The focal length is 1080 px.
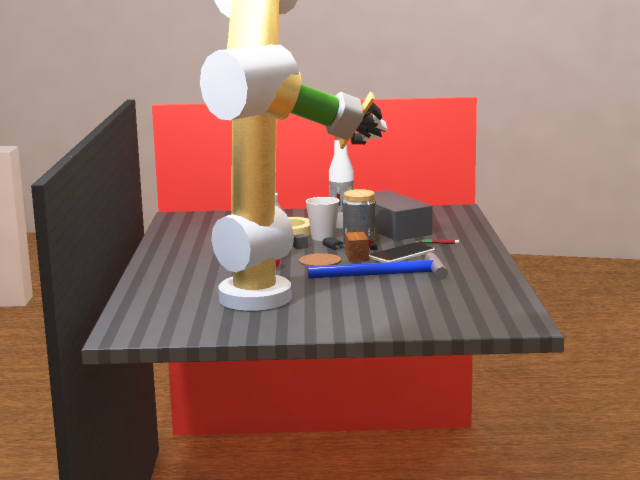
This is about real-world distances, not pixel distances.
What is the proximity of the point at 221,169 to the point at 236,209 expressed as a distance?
0.897m

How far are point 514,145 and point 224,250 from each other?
9.417 feet

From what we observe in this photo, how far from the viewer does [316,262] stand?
2.354m

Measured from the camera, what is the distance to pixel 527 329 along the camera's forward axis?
1.936 meters

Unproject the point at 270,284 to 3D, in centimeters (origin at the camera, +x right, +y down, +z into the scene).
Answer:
(-9.6, 8.6, 209.1)

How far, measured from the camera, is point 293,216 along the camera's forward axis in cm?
276.7

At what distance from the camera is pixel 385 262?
2.268m

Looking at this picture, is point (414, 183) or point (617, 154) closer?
point (414, 183)

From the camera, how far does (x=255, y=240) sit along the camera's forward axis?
6.646 ft

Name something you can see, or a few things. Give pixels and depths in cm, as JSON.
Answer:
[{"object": "block", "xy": [356, 246], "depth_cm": 235.7}, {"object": "box", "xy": [402, 216], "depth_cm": 251.5}]

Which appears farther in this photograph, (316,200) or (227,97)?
(316,200)

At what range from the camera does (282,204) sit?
2954 millimetres

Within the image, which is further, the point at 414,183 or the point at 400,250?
the point at 414,183

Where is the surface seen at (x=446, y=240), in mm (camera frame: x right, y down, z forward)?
(290, 1, 2484)

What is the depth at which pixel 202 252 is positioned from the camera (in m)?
2.465

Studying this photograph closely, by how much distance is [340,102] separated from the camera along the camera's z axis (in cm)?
175.9

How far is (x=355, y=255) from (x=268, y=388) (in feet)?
2.833

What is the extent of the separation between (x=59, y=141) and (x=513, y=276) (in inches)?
136.10
